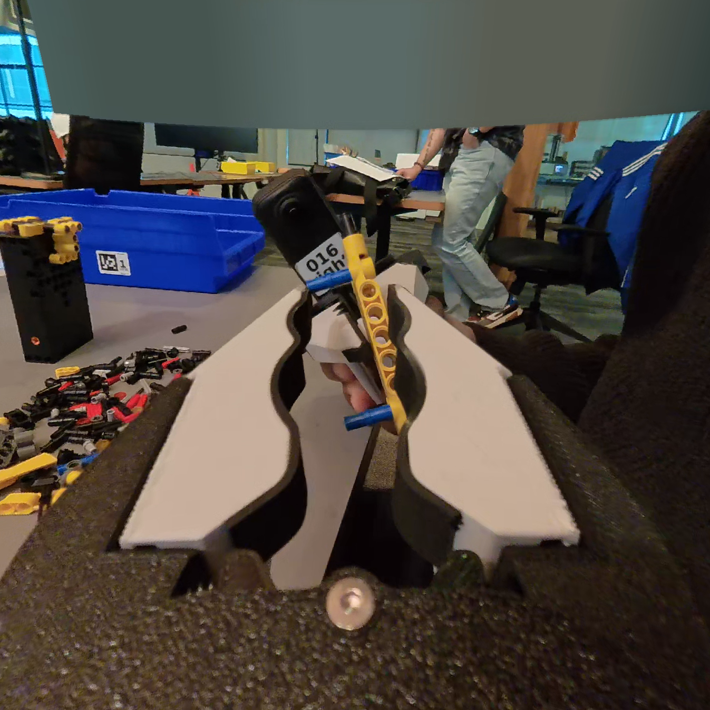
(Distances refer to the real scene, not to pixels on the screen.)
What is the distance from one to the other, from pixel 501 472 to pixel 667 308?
0.628 feet

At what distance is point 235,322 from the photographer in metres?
0.465

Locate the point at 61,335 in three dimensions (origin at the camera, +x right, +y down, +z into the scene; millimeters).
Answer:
(-248, -19, 357)

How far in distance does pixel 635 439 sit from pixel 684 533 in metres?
0.046

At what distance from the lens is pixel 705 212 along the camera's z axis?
19.4 cm

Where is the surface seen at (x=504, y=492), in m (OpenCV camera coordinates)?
(0.024, 0.022, 0.071)

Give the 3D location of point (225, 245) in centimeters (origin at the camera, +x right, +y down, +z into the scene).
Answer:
(-21.6, -18.8, 69.7)

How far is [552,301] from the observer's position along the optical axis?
10.107 feet

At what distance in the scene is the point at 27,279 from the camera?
32.1cm

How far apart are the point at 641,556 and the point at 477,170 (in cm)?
207.2

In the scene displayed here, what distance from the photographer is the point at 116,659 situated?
4.9 cm

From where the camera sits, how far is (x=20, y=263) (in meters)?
0.316

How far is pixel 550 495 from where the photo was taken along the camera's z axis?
7.1 centimetres

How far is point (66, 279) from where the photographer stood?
35.4 centimetres

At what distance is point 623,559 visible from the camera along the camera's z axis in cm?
6.3

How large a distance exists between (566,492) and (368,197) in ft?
5.346

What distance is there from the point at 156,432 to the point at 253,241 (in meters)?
0.607
